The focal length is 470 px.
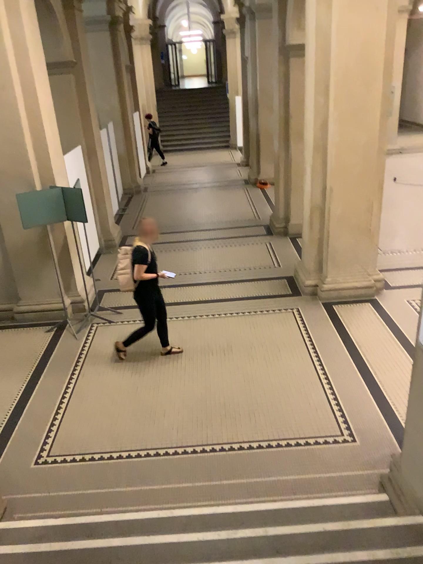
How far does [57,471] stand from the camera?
3846mm

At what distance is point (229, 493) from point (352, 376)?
191cm

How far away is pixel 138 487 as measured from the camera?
3648mm

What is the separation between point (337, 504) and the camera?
10.6 feet

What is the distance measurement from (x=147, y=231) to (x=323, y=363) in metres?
2.32

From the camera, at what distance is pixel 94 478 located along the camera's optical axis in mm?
3771

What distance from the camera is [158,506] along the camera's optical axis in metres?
3.35

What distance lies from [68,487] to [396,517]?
7.96 ft

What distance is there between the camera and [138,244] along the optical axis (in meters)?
4.77

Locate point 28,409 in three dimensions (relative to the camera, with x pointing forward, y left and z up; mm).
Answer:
(4582, 1779, -1310)

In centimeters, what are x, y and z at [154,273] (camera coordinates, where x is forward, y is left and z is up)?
(482, 58, 3)

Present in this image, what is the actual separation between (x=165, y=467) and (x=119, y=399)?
1.04 metres

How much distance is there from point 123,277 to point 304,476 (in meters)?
2.51

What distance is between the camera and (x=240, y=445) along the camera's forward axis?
401cm

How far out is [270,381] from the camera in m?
4.78

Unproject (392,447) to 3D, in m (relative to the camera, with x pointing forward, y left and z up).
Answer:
(3.86, -1.50, -1.41)

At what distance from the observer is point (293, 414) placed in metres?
4.31
